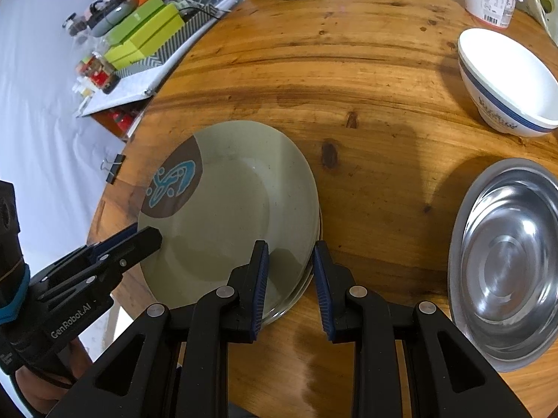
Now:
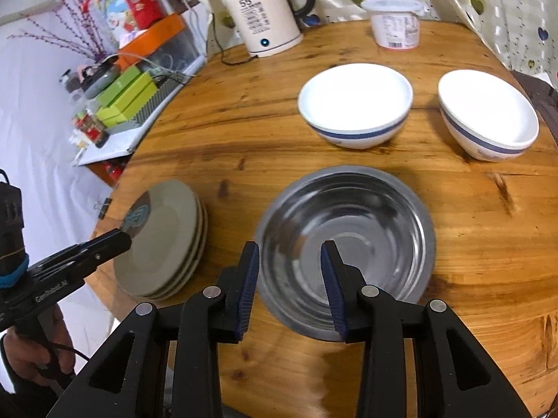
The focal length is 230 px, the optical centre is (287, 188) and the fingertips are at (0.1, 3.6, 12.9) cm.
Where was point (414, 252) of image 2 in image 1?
out of view
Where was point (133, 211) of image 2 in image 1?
[169, 171]
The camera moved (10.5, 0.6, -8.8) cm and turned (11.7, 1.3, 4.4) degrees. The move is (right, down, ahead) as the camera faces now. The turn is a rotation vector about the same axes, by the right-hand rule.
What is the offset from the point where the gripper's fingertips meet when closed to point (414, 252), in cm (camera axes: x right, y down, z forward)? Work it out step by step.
In image 1: out of view, so can't triangulate
Depth ≈ 13.2 cm
Right of the camera ≈ 8.5 cm
Down from the camera ≈ 4.3 cm
From the fingertips = (right, down, depth) - fingertips = (8.5, 4.3, 13.2) - (0.1, 3.6, 12.9) = (8.4, 0.7, 0.3) cm
Is that point where the fingertips would close? no
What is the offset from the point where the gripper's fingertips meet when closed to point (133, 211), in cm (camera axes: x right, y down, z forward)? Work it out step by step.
In image 1: (169, 171)
Lens distortion: too large to triangulate
Depth ≈ 26.3 cm
Right of the camera ≈ -21.1 cm
Down from the camera ≈ 3.3 cm
From the fingertips = (right, down, depth) - fingertips = (-21.1, 3.3, 26.3) - (0.1, 3.6, 12.9) = (-21.2, -0.3, 13.4) cm
Is that point where the fingertips would close? no
